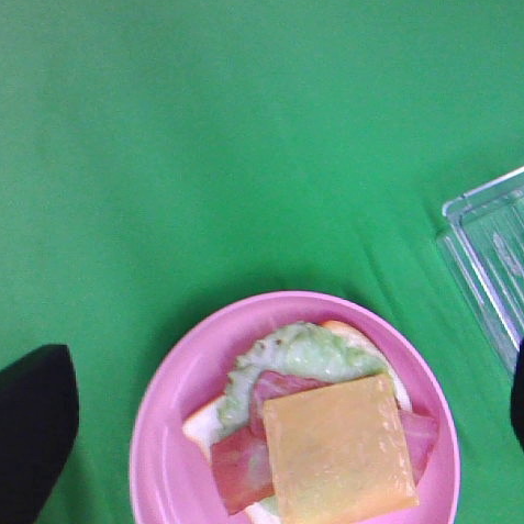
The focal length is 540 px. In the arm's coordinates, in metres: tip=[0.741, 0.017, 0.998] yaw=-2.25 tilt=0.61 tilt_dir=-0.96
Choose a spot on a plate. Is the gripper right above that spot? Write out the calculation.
Plate: at (173, 490)
Going straight down, the gripper lands at: (214, 363)
Offset right in the image ~ -0.022 m
Offset up in the image ~ -0.077 m
Image right, in the arm's axes = (cos(yaw), sin(yaw)) = (cos(-2.25), sin(-2.25)) = (-0.628, -0.778)
Image up, in the arm's axes = (-sin(yaw), cos(yaw)) = (0.778, -0.628)
Move = offset right * image right + offset up * image up = -0.022 * (-0.628, -0.778) + (-0.077) * (0.778, -0.628) = (-0.046, 0.065) m
New position = tip + move = (0.741, 0.017) + (-0.046, 0.065) = (0.695, 0.082) m
Distance to move = sqrt((-0.046)**2 + 0.065**2) = 0.080 m
Lined up (within 0.02 m)? 0.080 >= 0.02, so no
